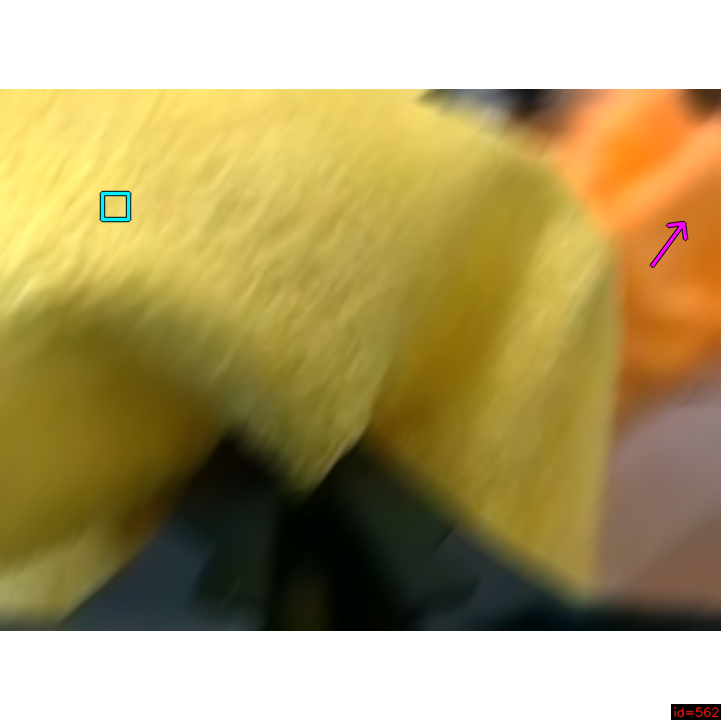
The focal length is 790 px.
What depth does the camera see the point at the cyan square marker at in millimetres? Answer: Approximately 89 millimetres.
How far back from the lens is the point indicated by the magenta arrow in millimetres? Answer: Depth: 416 millimetres.
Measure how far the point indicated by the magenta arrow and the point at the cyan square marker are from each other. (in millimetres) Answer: approx 378 millimetres
